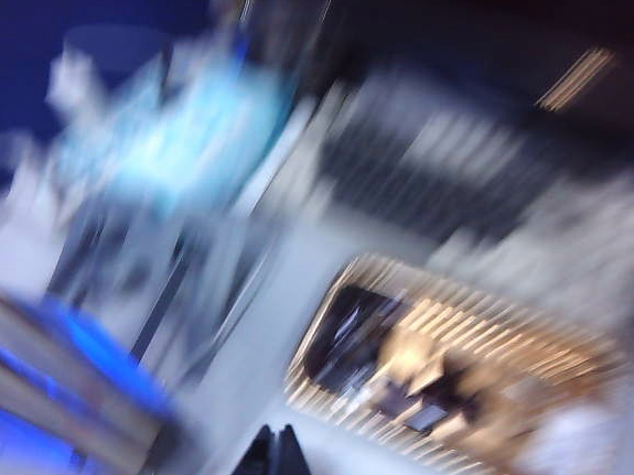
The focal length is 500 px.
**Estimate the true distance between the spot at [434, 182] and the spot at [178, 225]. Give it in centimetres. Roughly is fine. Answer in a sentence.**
The estimated distance from the spot at [178, 225] to the spot at [434, 182] is 27 cm.

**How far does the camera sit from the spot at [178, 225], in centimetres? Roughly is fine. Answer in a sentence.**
The camera is separated from the spot at [178, 225] by 53 cm.

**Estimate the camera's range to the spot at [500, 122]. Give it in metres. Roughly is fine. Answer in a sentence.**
Measured from the camera, the spot at [500, 122] is 0.55 m away.

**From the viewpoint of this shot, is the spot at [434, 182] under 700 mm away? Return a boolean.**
true

